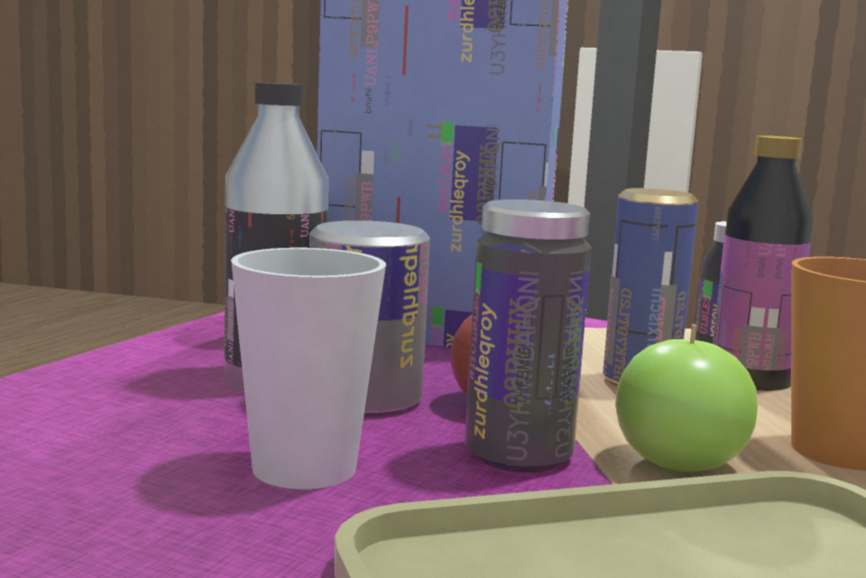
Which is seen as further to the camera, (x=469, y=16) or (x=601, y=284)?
(x=601, y=284)

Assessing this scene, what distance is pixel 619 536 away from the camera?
45.7cm

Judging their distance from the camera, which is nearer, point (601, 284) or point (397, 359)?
point (397, 359)

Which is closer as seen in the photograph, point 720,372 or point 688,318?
point 720,372

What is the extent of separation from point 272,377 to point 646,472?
209 millimetres

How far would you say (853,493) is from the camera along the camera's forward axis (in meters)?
0.490

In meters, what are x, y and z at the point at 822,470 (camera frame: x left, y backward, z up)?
(-0.216, -0.557, -0.101)

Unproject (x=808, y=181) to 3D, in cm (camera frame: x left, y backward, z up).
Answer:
(-137.1, -365.9, 39.0)

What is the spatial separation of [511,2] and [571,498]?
384mm

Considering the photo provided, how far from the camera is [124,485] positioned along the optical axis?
493 mm

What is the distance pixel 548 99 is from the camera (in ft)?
2.349

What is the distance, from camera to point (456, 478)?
0.523 m

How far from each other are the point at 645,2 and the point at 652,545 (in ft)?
5.561

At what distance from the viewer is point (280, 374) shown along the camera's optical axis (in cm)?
48.2

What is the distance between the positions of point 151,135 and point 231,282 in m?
3.712

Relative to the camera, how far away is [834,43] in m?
3.551

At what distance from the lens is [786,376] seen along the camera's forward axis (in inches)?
27.70
